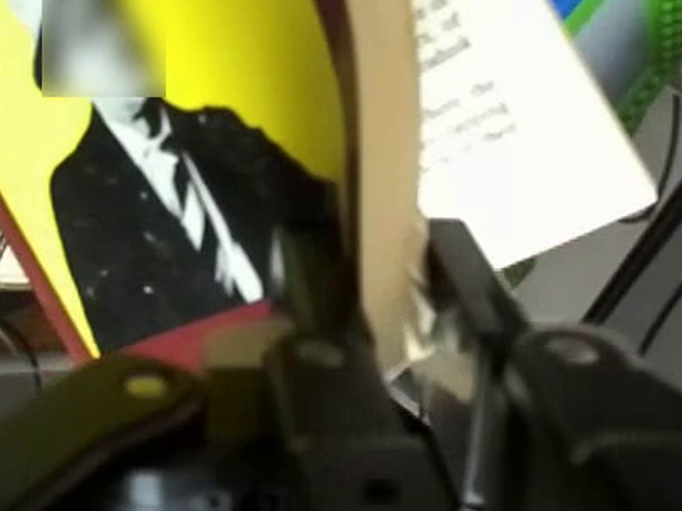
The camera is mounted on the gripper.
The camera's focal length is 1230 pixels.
> Estimate how far from the lens the spot at pixel (310, 153) is. [millimeters]
163 millimeters
> I want to know how far the spot at pixel (421, 300) is from the camera. [millimeters]
159 millimeters
> Find the real distance, not the image one, between the spot at pixel (421, 300) and the spot at pixel (325, 96). [millimeters]
29 millimeters
> Please tell me the depth of the spot at pixel (349, 62) as seen from the camera. [millimeters]
152 millimeters
> Camera-to-spot at pixel (237, 433) range (millimeters)?
124 millimeters
> How far away does the spot at pixel (222, 67) sit from the point where this was shot (millimeters)?
164 millimeters
> How far off is the spot at pixel (227, 91) from whoever took this picture (millimeters)?
165 millimeters
> Can you estimate how far the spot at pixel (227, 91) is from the spot at pixel (237, 433) (millimeters)?
58 millimeters
